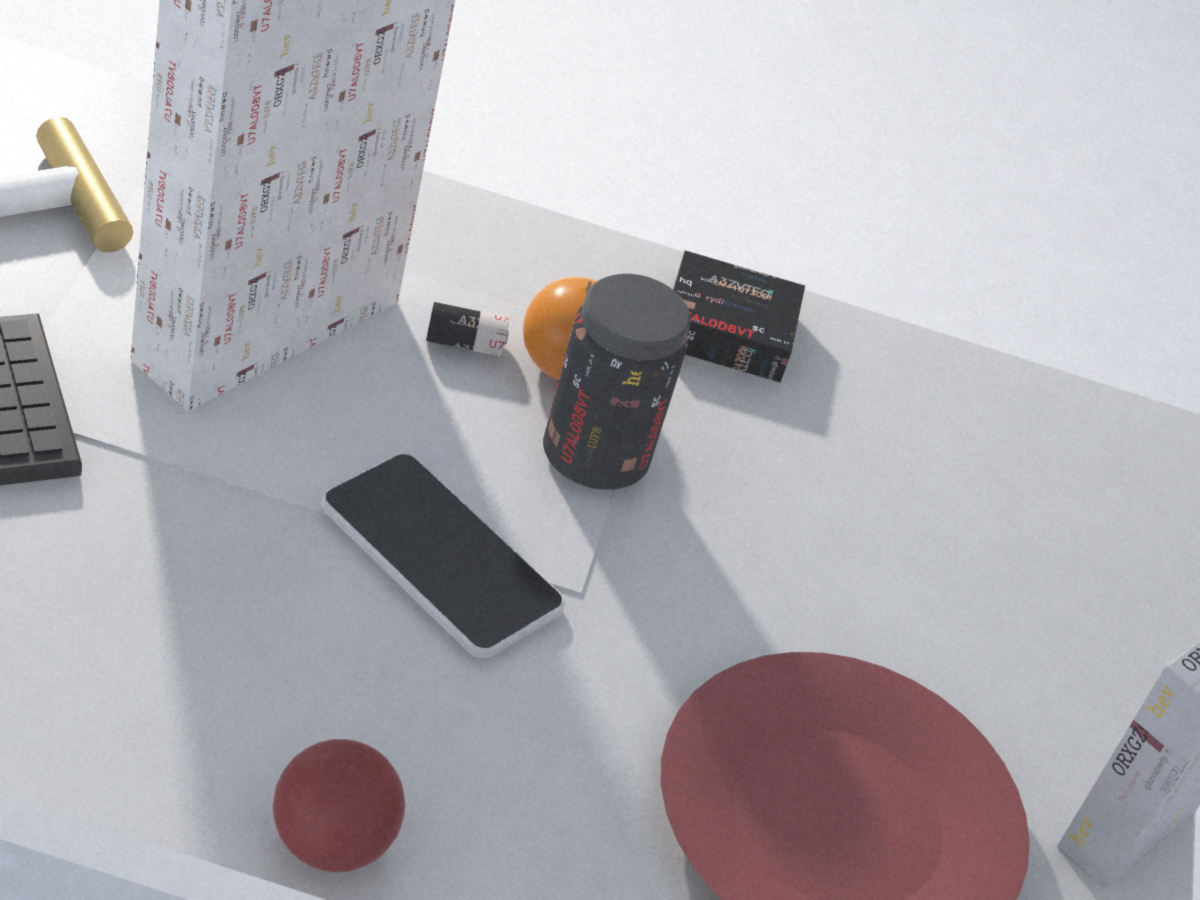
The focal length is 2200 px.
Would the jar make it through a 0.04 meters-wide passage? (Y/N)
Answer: N
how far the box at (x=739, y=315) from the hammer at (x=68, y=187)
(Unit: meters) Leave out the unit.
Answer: 0.45
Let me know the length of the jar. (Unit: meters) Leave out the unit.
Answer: 0.13
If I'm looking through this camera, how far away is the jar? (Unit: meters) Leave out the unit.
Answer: 1.29
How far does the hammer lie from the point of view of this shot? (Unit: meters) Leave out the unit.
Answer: 1.43
